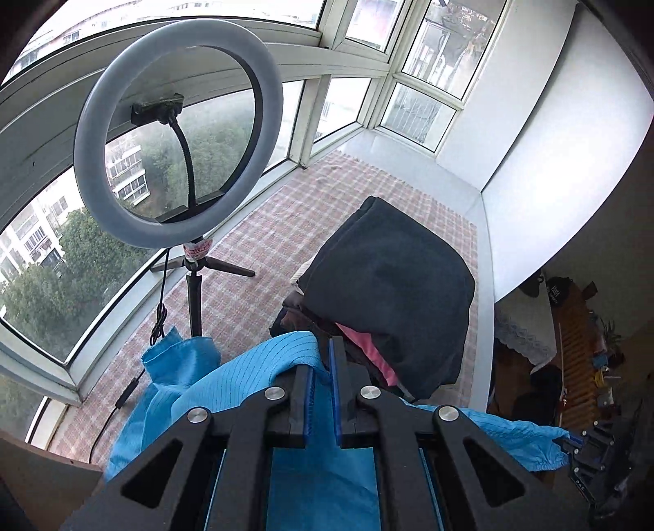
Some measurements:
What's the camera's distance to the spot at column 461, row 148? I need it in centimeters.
Its depth is about 97.2 centimeters.
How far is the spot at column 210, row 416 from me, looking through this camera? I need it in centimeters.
I'd say 6.2 centimeters.
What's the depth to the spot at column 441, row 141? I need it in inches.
I'd say 40.1 inches.
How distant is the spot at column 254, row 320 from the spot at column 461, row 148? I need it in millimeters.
approx 1189 millimeters
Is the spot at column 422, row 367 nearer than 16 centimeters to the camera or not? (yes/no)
No
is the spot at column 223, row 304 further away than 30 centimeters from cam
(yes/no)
Yes
